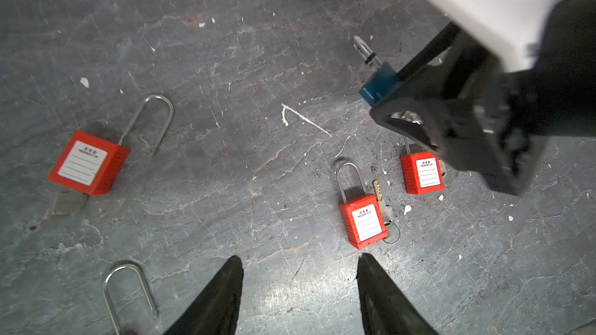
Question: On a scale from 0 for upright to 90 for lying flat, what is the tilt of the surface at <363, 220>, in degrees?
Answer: 89

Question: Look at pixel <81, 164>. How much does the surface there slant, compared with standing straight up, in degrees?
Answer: 89

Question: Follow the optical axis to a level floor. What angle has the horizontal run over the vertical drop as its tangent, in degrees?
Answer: 11

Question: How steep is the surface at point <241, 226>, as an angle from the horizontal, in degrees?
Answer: 0

